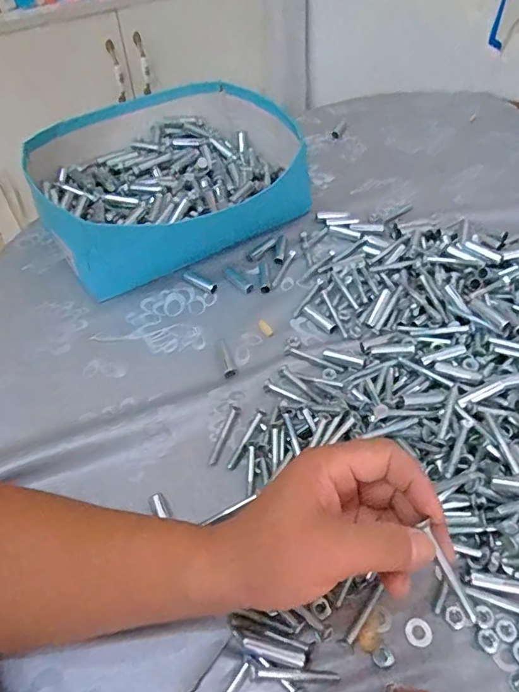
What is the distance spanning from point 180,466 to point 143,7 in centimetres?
107.2

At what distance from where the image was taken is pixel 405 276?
1.727 feet

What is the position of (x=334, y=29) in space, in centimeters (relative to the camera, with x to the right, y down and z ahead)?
(18.3, -76.7, 122.0)

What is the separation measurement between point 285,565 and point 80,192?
0.480m

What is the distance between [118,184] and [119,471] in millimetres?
349

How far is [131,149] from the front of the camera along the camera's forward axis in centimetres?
62.3

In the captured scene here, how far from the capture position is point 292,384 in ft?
1.483

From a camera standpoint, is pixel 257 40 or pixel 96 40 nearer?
pixel 96 40

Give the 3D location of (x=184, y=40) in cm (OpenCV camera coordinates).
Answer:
(-17.6, -71.1, 117.2)

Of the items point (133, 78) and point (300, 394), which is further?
point (133, 78)

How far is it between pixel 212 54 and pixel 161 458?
1140 mm

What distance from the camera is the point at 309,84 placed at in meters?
1.316

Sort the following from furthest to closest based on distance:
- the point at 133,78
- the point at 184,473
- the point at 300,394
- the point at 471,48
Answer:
the point at 133,78 → the point at 471,48 → the point at 300,394 → the point at 184,473

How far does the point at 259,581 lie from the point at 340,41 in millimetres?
1308

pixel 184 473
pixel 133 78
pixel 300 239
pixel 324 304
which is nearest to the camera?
pixel 184 473

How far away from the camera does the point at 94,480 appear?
39.4 cm

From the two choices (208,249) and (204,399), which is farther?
(208,249)

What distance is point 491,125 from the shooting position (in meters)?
0.732

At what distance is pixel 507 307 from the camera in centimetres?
47.3

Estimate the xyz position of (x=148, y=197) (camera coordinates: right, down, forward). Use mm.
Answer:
(-125, -167, 565)

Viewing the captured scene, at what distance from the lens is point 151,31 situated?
3.652 feet

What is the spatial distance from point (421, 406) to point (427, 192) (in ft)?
1.136

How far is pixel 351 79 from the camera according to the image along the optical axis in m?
1.235
